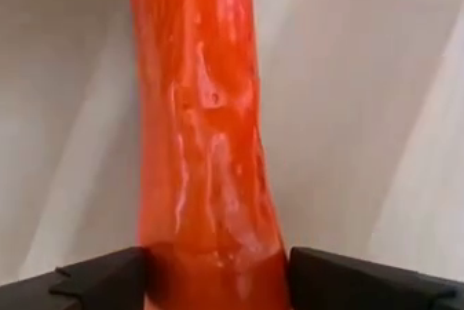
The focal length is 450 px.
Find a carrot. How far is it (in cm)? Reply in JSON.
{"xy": [207, 182], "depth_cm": 8.9}
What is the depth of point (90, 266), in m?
0.077
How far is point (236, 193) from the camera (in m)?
0.090
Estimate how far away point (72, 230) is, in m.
0.109
